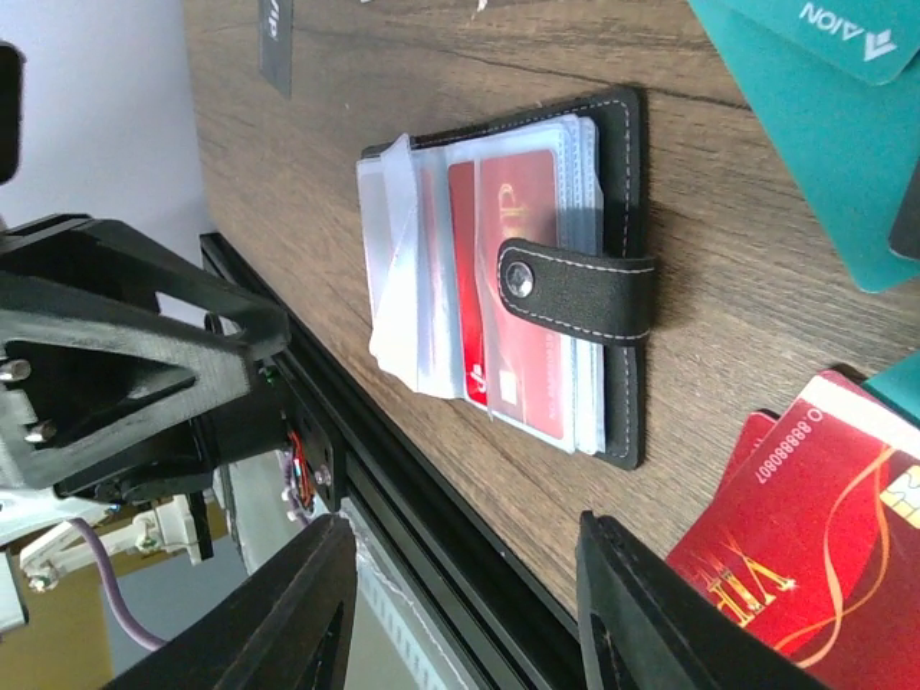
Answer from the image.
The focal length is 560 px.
To keep clear of the big teal card located at column 825, row 72, which way should the gripper head, left or right, from the camera's view?
(1) left
(2) right
1
If the wrist turned the camera toward the big teal card located at column 825, row 72, would it be turning left or right?
(1) right
(2) left
1
